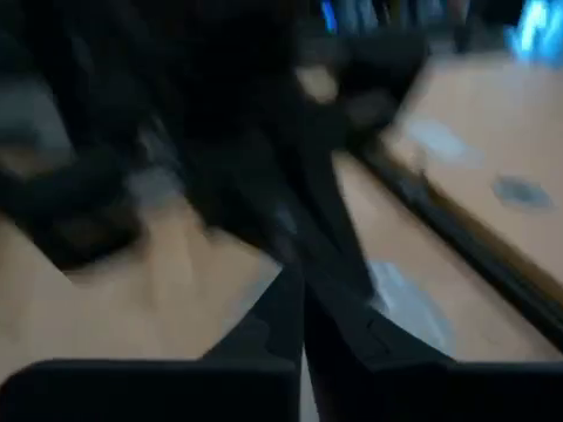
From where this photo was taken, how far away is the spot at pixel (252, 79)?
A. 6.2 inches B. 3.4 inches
A.
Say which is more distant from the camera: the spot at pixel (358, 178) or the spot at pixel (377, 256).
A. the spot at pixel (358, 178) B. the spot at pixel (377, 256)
A.
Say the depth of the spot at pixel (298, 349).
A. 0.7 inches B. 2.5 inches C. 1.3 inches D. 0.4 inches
B.
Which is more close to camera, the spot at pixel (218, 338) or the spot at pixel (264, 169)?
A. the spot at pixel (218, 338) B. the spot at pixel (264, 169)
B.
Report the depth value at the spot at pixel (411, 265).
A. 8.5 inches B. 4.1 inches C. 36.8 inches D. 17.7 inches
D.
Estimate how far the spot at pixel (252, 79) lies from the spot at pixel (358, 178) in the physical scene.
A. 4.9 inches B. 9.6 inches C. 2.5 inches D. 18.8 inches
D.
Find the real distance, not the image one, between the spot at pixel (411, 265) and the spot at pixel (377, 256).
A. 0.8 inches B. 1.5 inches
B.
